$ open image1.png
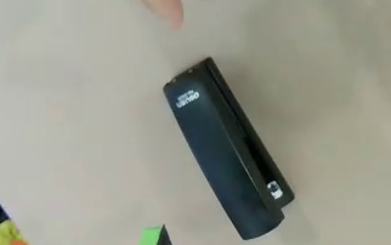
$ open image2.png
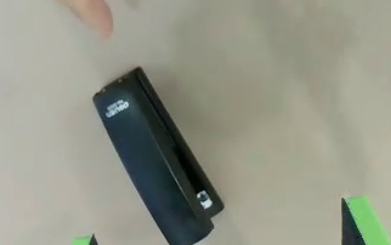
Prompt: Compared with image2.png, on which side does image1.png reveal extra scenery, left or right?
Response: Left.

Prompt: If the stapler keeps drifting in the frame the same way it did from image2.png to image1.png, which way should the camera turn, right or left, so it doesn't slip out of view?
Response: Right.

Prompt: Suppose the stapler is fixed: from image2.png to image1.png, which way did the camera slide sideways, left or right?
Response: Left.

